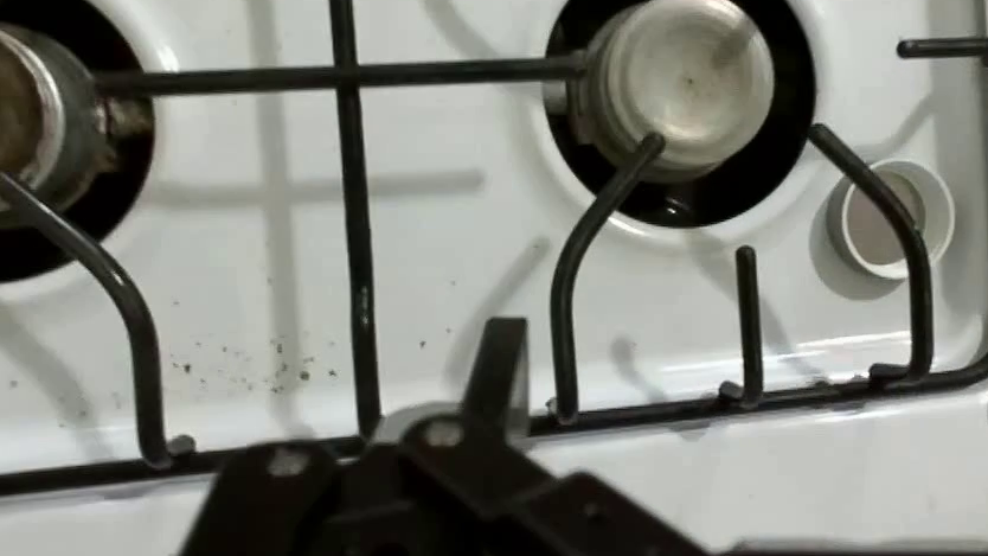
Prompt: How far is the silver burner at (688, 81) away from the stove grate at (353, 186)? No need to be exact. Tell me briefly.
Response: They're about 5 inches apart.

Prompt: Determine whether the silver burner at (688, 81) is narrower than 3.4 inches. Reply YES or NO.
Response: YES

